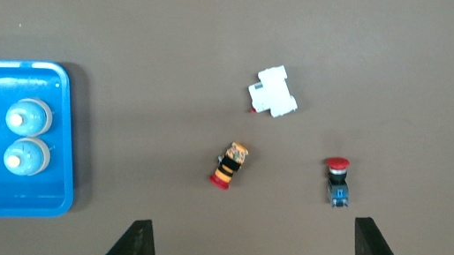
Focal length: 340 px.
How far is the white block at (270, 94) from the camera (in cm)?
56.4
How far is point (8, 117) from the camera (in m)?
0.55
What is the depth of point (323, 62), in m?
0.59
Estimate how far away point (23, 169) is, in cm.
55.7
